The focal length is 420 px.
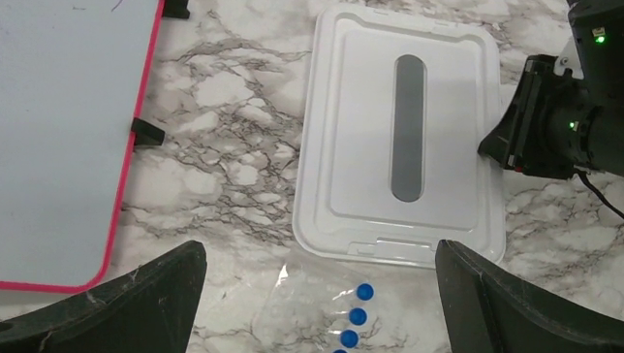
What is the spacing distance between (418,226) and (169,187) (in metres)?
0.25

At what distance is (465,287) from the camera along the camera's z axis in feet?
0.37

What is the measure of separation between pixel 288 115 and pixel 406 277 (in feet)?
0.67

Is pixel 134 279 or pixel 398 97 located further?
pixel 398 97

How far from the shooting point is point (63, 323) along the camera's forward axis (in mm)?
77

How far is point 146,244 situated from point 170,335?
0.30 metres

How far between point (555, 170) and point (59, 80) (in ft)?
1.39

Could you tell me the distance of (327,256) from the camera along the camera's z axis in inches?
15.66

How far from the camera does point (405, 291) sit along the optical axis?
396mm

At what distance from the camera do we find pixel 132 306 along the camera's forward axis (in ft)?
0.31

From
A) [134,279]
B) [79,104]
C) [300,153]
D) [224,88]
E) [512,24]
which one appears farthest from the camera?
[512,24]

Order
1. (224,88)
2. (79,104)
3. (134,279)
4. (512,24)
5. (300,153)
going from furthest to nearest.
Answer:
(512,24) > (224,88) > (300,153) > (79,104) > (134,279)

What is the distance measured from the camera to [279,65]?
1.528 ft

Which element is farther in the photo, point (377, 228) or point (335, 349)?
point (377, 228)

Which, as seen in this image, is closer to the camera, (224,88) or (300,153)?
(300,153)

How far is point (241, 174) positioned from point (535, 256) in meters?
0.31

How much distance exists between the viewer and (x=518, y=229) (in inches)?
16.73

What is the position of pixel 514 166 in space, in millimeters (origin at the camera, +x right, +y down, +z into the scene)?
(176, -9, 351)

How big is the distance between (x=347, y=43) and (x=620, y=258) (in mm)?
379

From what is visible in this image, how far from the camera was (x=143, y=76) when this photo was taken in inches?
16.51

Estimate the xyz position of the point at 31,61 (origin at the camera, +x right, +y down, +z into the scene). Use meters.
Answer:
(-0.218, -0.089, 0.346)

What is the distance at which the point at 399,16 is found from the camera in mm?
495

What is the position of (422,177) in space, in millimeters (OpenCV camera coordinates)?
(117, 2, 434)
